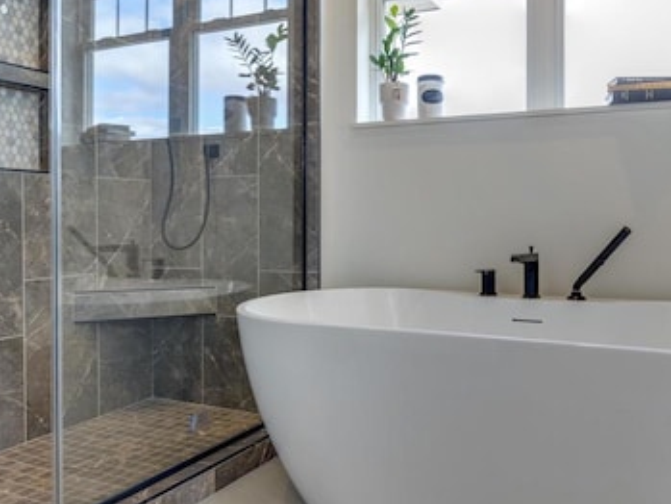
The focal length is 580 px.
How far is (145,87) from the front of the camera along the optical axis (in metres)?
2.28

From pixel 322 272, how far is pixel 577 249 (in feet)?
3.52

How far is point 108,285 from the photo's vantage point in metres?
2.21

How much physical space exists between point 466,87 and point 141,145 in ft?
4.18

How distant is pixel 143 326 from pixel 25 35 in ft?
4.08

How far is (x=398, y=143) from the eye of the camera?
2.31m

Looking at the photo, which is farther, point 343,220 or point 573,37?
point 343,220

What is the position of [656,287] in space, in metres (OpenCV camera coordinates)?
(1.09, 0.12, 1.83)

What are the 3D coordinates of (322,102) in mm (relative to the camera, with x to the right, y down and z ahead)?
(-46, -640, 2471)

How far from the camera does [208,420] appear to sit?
2374 mm

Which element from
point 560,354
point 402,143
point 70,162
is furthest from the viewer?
point 402,143

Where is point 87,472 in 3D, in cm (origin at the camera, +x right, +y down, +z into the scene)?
(-67, 60, 181)

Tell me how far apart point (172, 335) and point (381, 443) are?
4.25ft

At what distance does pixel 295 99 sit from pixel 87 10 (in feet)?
2.68

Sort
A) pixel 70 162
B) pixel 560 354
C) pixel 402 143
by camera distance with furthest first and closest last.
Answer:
pixel 402 143 > pixel 70 162 > pixel 560 354

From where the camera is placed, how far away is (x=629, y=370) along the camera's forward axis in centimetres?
110

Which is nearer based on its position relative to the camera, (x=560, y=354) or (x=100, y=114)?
(x=560, y=354)

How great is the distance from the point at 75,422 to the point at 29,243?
89cm

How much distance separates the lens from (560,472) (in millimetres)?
1226

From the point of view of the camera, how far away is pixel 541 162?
201cm

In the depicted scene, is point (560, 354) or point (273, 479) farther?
point (273, 479)

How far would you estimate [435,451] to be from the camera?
4.51 feet

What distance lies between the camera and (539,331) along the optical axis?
1.88 metres
